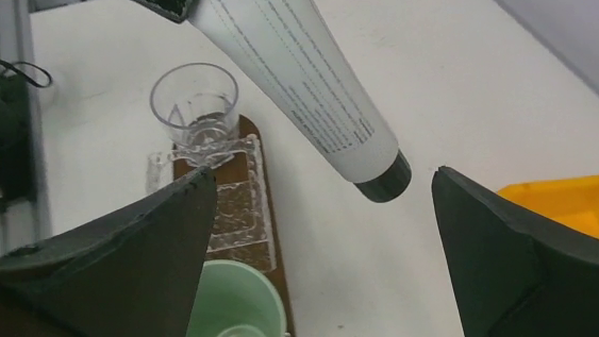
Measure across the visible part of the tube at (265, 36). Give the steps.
Actual size: about 3.6 cm
Edges: (230, 57), (316, 9)
Size in pixels = sqrt((316 - 230)^2 + (57 - 9)^2) = 98 px
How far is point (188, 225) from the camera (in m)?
0.119
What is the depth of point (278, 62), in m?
0.148
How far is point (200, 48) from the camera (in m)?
0.599
